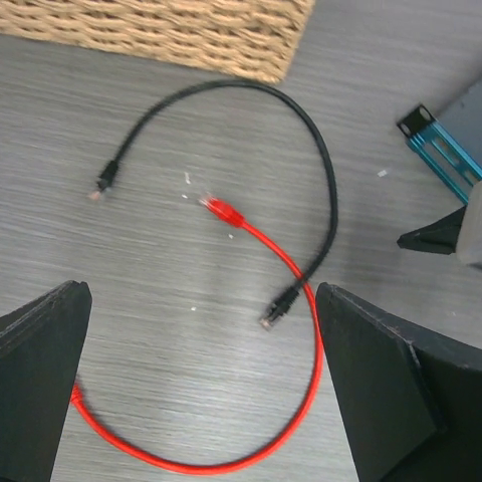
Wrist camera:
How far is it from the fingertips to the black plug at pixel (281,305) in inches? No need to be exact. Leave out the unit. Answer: 8
